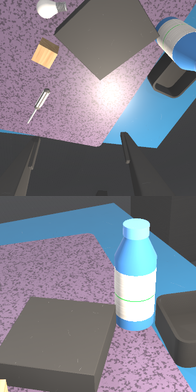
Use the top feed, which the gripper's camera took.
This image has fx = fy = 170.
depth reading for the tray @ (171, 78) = 37 cm
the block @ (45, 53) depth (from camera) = 28 cm
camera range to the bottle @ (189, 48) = 22 cm
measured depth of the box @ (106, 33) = 26 cm
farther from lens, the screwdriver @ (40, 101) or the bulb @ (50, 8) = the screwdriver
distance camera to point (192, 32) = 23 cm
